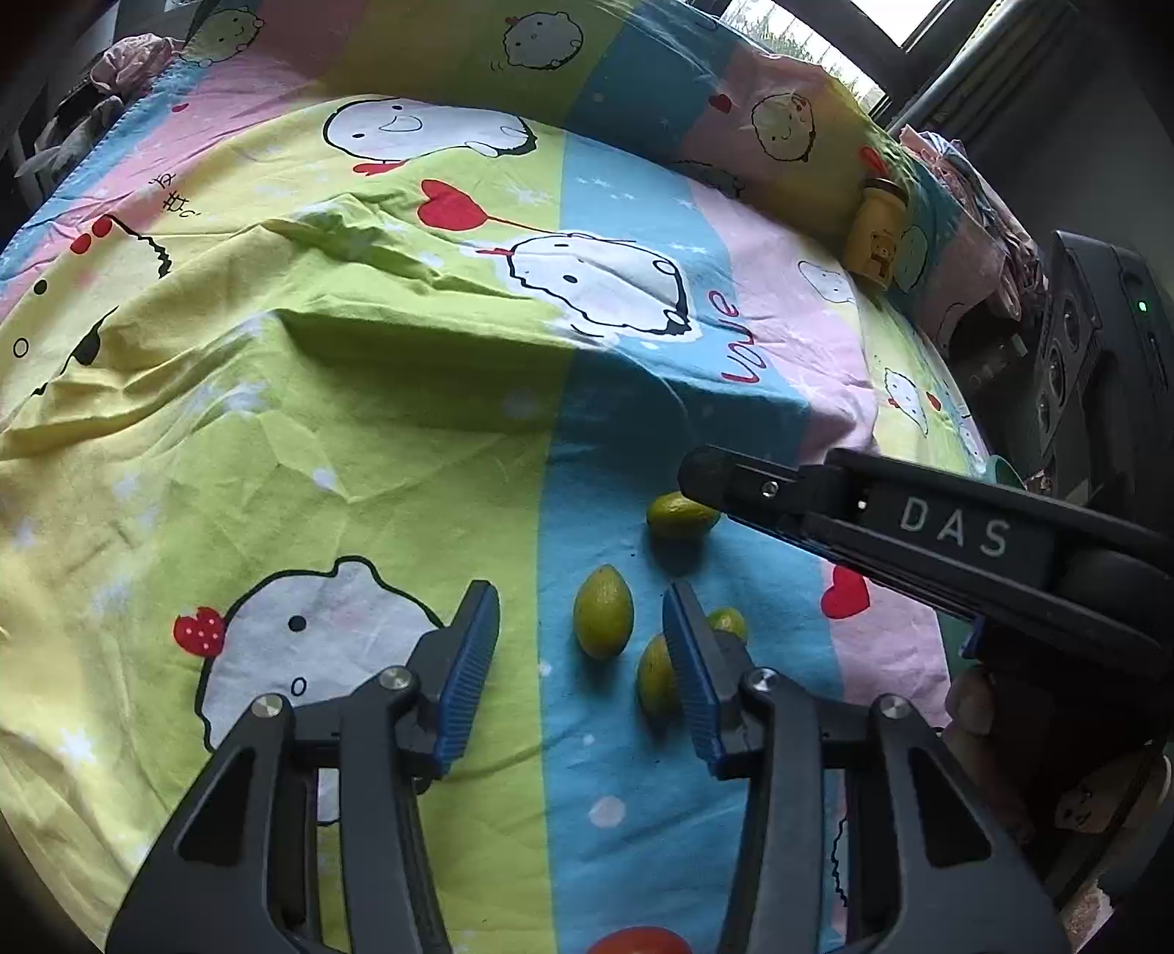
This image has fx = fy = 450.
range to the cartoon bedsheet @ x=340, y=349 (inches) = 4.8
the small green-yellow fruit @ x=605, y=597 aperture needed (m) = 0.018
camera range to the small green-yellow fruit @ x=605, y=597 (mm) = 130
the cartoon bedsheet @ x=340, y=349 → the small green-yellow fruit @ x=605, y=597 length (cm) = 11.2
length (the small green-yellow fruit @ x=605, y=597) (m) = 0.029
